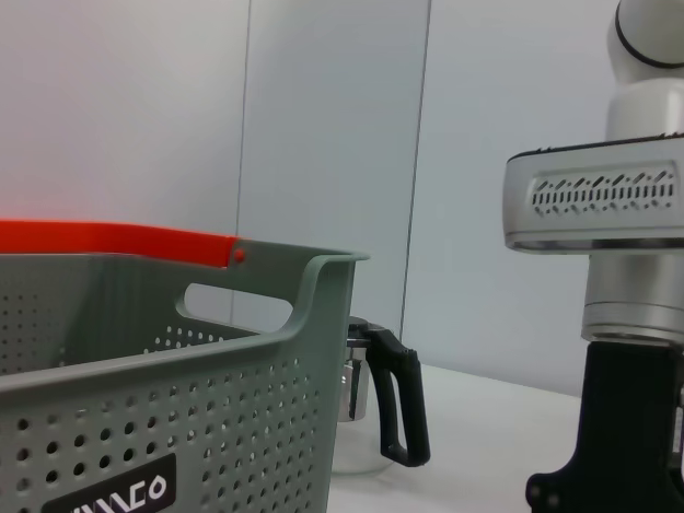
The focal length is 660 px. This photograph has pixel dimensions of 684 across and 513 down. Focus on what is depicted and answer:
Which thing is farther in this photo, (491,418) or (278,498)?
(491,418)

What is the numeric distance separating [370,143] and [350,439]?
15.78 inches

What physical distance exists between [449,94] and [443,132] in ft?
0.174

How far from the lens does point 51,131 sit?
0.491 m

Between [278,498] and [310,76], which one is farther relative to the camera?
[310,76]

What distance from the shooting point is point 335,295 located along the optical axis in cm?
35.7

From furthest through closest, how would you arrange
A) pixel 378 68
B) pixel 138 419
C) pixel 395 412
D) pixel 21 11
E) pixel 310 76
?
pixel 378 68 > pixel 310 76 > pixel 395 412 > pixel 21 11 > pixel 138 419

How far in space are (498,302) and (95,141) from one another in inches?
23.32

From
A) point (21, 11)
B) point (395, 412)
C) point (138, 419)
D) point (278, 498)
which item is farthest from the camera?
point (395, 412)

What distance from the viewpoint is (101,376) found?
0.235m

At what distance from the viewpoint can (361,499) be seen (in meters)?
0.513

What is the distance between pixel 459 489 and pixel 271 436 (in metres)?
0.276

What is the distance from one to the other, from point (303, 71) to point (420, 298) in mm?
399

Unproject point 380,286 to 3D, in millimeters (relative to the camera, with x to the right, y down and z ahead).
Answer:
(53, 41, 926)

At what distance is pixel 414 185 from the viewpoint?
97.3cm

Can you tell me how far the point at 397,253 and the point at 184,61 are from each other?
0.459 m

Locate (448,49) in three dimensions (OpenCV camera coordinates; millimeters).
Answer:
(148, -290, 942)

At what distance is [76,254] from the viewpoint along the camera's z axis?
1.625 feet

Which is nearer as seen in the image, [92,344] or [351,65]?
[92,344]

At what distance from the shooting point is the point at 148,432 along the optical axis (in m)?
0.259

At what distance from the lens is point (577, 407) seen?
0.814 metres

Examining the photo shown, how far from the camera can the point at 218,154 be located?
63.2 cm

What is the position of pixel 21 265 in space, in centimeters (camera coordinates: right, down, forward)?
(-22.3, 0.6, 46.4)
